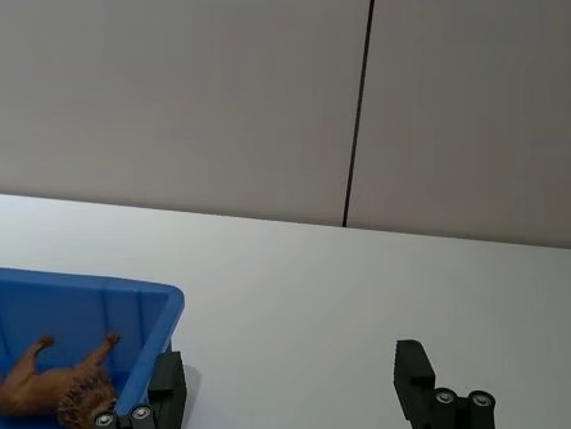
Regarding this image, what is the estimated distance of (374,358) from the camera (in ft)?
1.255

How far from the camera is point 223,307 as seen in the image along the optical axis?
0.428m

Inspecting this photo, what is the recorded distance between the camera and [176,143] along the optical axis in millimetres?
558

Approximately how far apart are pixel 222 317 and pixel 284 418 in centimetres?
11.3

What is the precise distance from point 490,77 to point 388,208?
0.167 metres

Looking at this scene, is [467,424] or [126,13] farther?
[126,13]

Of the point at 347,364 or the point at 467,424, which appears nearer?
the point at 467,424

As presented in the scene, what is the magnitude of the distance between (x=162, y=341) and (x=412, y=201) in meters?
0.357

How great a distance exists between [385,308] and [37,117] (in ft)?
1.404

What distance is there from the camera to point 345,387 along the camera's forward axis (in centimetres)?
35.5

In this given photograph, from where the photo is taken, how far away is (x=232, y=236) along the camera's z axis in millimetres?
536

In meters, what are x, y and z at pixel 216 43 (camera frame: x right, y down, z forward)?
(-0.069, -0.171, 0.508)

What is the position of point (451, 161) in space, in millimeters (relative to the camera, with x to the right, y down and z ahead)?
(172, -55, 531)

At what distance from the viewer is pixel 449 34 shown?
1.574 feet

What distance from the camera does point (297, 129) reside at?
1.761 feet

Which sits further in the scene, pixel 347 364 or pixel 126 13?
pixel 126 13

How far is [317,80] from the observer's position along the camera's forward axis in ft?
1.683

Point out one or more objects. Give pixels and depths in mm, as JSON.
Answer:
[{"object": "box wall", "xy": [60, 296], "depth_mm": 319}]
